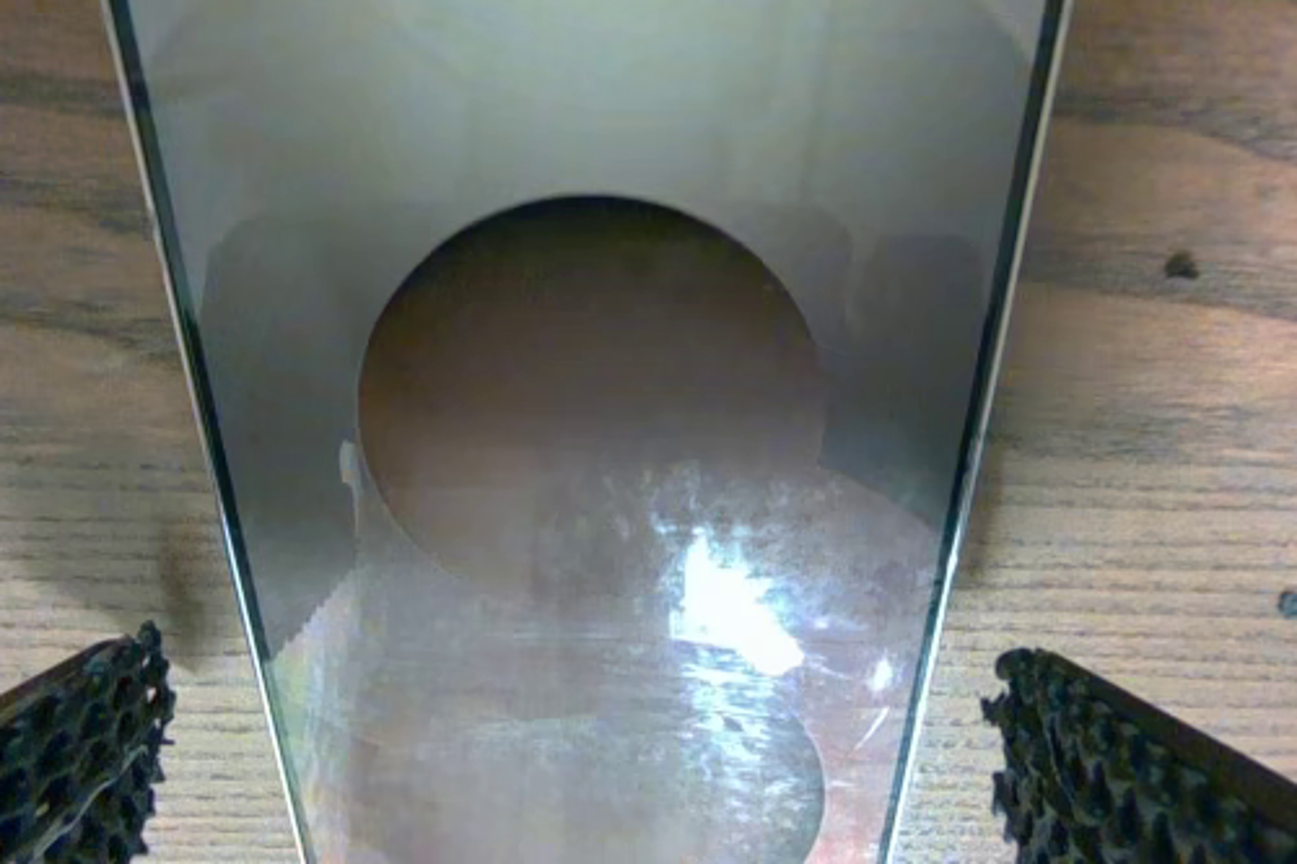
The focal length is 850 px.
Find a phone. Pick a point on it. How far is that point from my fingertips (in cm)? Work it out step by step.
Where the fingertips would meet: at (595, 696), depth ≈ 9.5 cm
Phone: at (587, 180), depth ≈ 8.2 cm
Forward = object depth − fingertip depth = 8.2 − 9.5 = -1.3 cm
Right of the fingertips ≈ -0.1 cm
Down from the fingertips ≈ -5.5 cm
Total distance = √(forward² + right² + down²) = √((-1.3)² + (-0.1)² + (-5.5)²) = 5.7 cm
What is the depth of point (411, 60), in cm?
7.7
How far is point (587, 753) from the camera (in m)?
0.11
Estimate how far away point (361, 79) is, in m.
0.08
